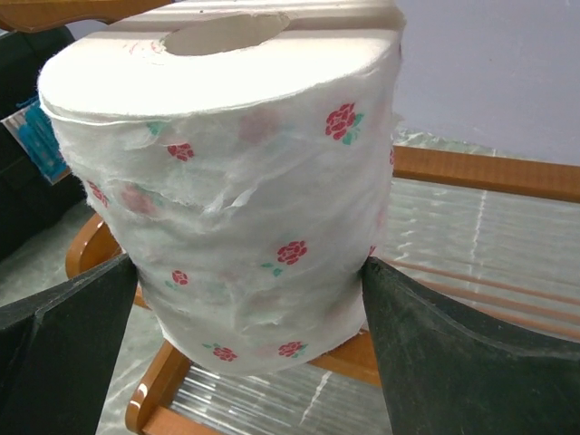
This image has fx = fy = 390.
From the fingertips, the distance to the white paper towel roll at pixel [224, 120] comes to 3.0 in.
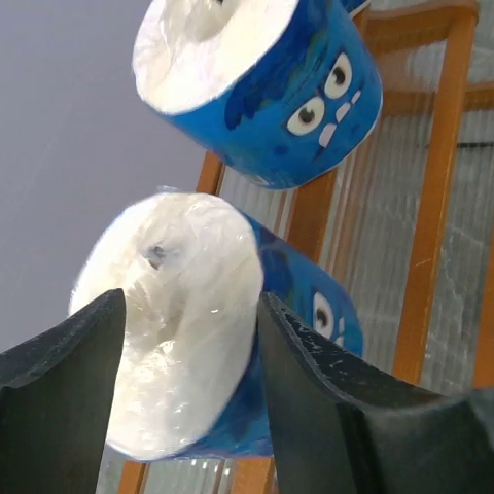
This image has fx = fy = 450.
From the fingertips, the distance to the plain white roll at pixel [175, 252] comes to 1.4 in.
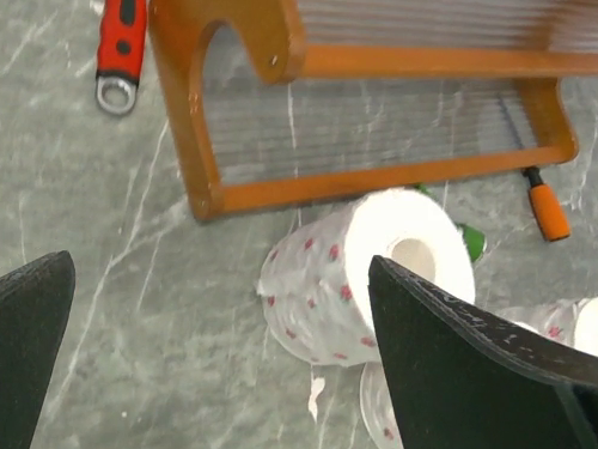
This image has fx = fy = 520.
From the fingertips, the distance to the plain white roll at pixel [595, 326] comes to 15.3 in.
